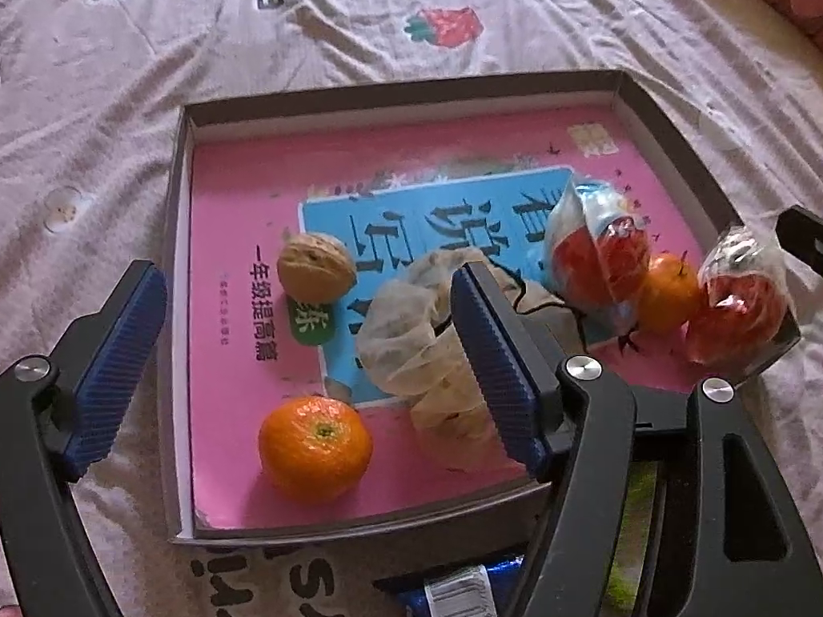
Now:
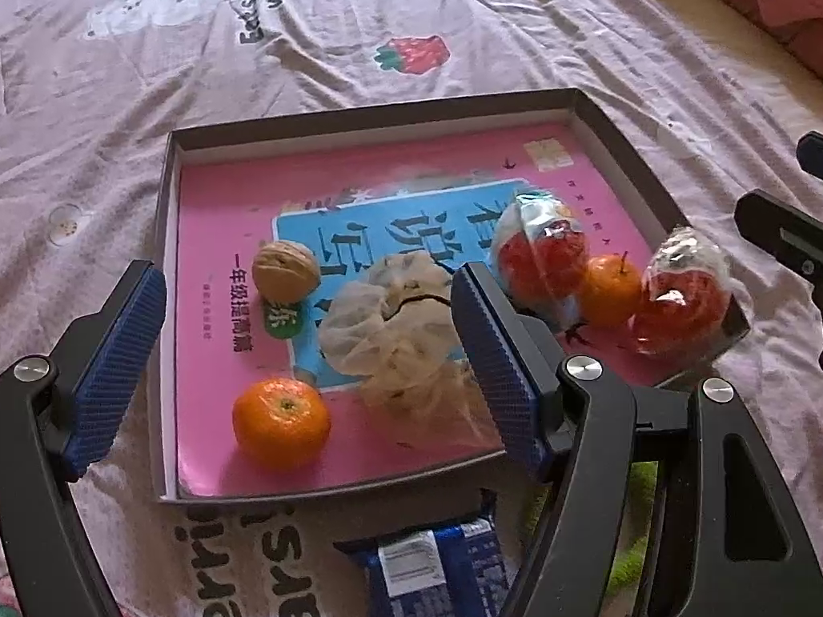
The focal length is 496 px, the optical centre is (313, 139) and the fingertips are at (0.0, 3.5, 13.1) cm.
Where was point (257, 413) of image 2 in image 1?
[289, 440]
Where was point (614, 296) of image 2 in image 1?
[673, 300]
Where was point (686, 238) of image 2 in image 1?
[746, 239]
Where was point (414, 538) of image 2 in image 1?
[465, 576]
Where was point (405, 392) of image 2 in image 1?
[461, 414]
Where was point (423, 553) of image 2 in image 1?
[475, 592]
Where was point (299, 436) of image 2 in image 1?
[339, 467]
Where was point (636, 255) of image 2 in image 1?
[692, 255]
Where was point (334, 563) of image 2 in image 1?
[371, 601]
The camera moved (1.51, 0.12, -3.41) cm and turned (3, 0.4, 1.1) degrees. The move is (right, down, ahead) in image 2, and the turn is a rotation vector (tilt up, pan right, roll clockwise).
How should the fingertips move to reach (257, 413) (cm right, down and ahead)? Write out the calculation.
In image 1: (289, 440)
Lens distortion: too large to triangulate
Depth: about 17.3 cm
Right of the camera: about -2.2 cm
Down from the camera: about 10.8 cm
From the fingertips = (right, down, depth) - fingertips = (-2.2, 10.8, 17.3) - (0.0, 3.5, 13.1) = (-2.2, 7.3, 4.2) cm
Would the fingertips close on that exact spot? no
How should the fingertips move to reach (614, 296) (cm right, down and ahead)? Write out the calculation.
In image 1: (673, 300)
Lens distortion: too large to triangulate
Depth: about 20.9 cm
Right of the camera: about 15.3 cm
Down from the camera: about 8.0 cm
From the fingertips = (right, down, depth) - fingertips = (15.3, 8.0, 20.9) - (0.0, 3.5, 13.1) = (15.3, 4.5, 7.8) cm
Would the fingertips close on that exact spot? no
